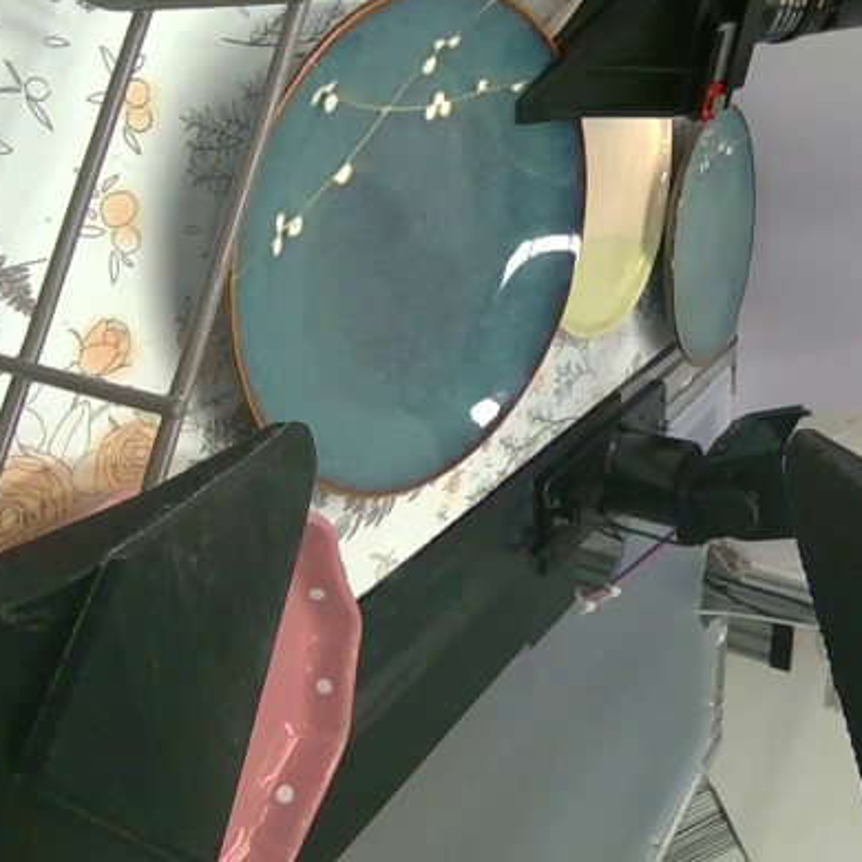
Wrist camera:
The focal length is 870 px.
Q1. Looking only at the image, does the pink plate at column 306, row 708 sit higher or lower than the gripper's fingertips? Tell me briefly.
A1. In the image, the pink plate at column 306, row 708 appears lower than the gripper's fingertips.

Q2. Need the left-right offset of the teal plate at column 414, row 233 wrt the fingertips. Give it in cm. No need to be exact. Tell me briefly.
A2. 6 cm to the left.

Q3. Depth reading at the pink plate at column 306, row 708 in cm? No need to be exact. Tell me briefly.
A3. Maybe 36 cm.

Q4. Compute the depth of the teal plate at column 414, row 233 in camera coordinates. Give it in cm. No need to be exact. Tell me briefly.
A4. 37 cm.

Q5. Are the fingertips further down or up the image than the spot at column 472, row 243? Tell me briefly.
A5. The fingertips are further down in the image.

